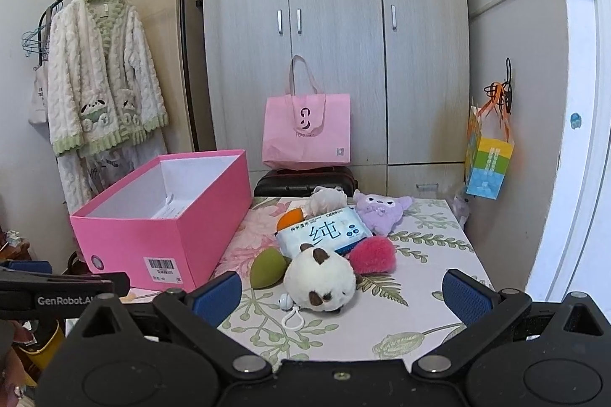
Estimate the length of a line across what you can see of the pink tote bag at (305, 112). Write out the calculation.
Physical size ≈ 30.6 cm
Opposite edges: (265, 112), (350, 113)
Size in the image = sqrt((350 - 265)^2 + (113 - 112)^2) = 85 px
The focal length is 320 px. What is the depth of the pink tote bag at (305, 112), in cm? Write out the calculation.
Depth = focal length * physical size / size in the image = 320 * 30.6 / 85 = 115.2 cm
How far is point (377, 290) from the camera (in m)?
0.371
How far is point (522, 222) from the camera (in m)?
0.764
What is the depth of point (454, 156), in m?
1.243
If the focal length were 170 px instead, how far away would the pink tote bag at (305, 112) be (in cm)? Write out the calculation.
Depth = focal length * physical size / size in the image = 170 * 30.6 / 85 = 61.2 cm
